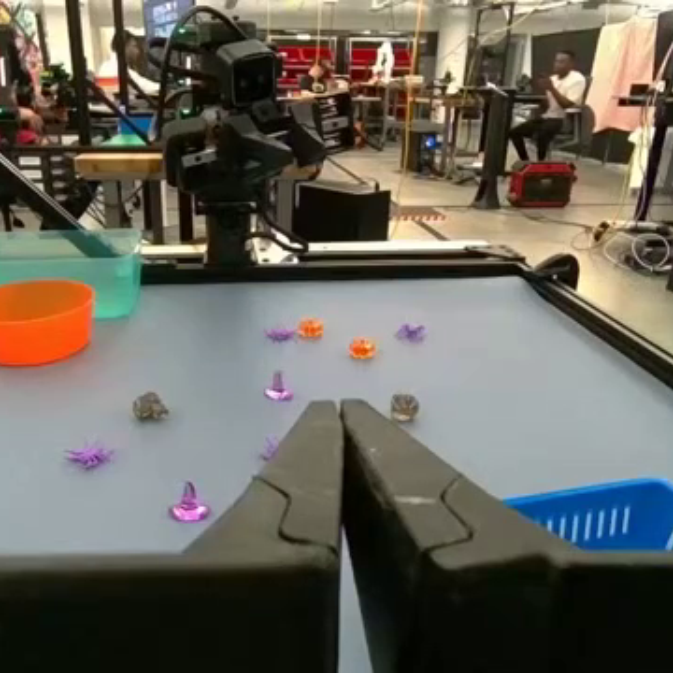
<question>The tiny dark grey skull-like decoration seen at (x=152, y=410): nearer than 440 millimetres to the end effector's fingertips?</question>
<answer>Yes</answer>
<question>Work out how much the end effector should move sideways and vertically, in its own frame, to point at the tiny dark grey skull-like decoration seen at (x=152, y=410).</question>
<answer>Left 99 millimetres, down 150 millimetres</answer>
